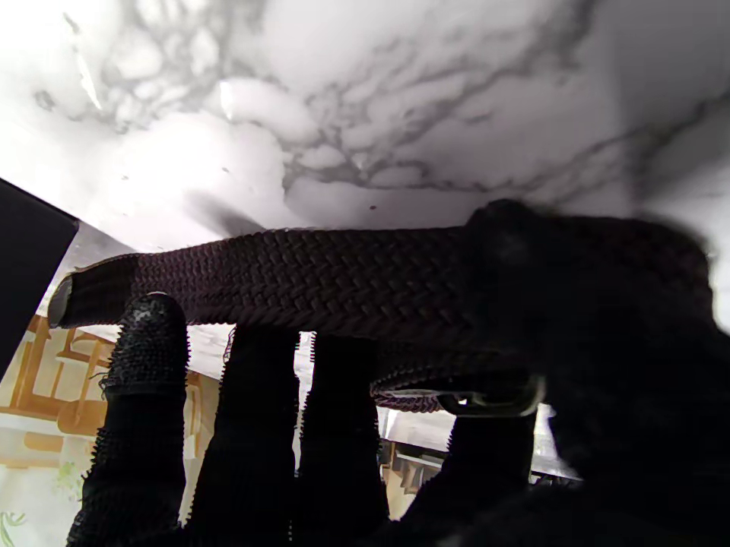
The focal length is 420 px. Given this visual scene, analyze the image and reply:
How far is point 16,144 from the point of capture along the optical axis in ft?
0.369

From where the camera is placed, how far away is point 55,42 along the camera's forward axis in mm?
76

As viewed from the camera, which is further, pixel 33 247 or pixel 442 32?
pixel 33 247

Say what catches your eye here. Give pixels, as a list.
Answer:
- dark belt [328,276]

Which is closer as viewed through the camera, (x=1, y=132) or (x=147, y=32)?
(x=147, y=32)

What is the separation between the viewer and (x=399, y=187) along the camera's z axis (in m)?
0.101

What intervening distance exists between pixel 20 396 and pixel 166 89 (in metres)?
0.656

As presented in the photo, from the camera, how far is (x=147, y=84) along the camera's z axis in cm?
8.3

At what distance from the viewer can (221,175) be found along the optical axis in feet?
0.361

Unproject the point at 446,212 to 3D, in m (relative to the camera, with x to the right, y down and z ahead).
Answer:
(0.020, -0.015, 0.105)

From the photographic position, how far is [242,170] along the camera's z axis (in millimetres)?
106

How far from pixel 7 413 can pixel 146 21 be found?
2.191 ft

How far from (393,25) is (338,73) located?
0.52 inches

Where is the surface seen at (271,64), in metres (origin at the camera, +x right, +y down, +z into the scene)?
(-0.017, -0.038, 0.074)

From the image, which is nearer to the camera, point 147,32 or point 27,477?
point 147,32

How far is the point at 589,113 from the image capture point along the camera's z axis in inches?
2.92

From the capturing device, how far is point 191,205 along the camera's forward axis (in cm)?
12.7

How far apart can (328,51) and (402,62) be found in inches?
0.50
